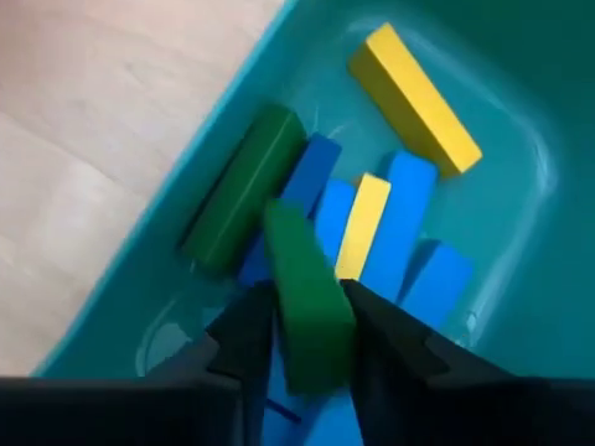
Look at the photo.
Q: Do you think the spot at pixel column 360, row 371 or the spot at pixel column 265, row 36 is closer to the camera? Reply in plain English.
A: The spot at pixel column 360, row 371 is in front.
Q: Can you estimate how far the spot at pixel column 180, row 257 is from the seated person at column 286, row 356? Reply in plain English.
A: I can't tell, because I don't see any seated person.
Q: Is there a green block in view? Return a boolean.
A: True
